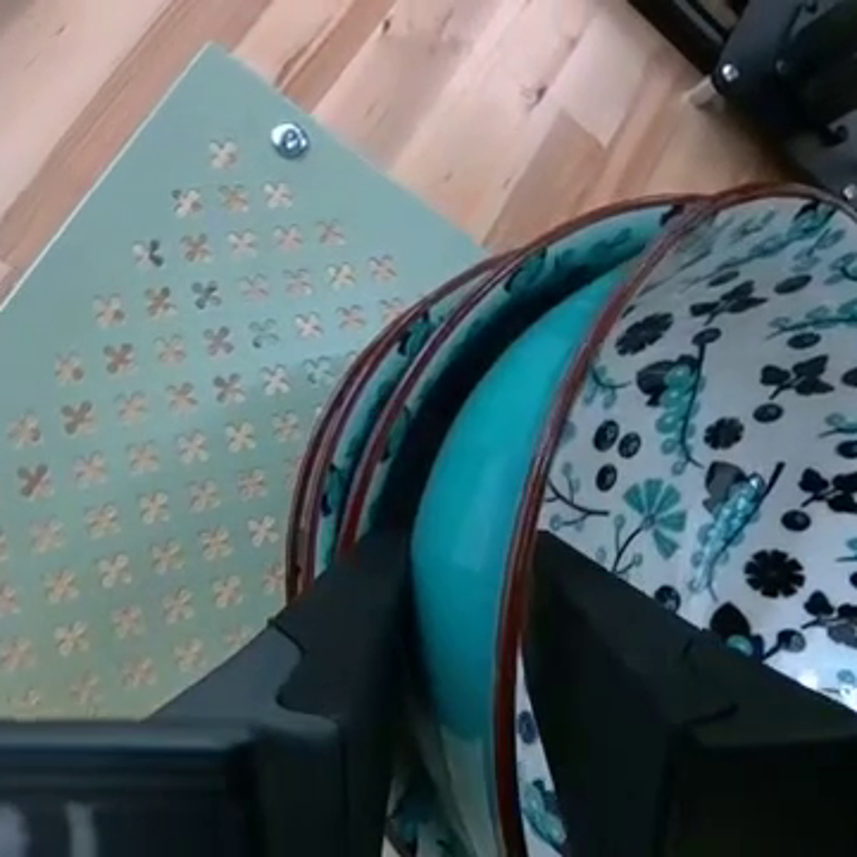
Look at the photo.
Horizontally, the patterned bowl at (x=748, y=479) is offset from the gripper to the right.
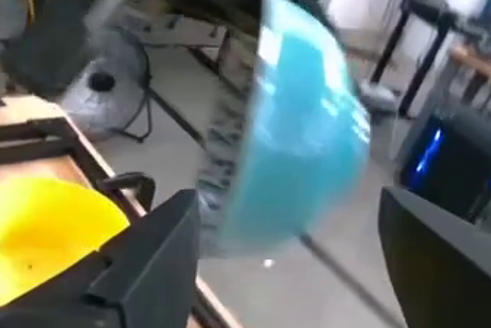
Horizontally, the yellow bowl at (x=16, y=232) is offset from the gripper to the left.
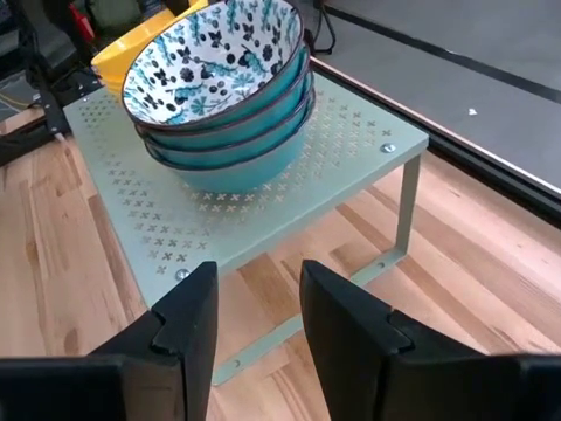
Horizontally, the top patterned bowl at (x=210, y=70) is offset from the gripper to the left.
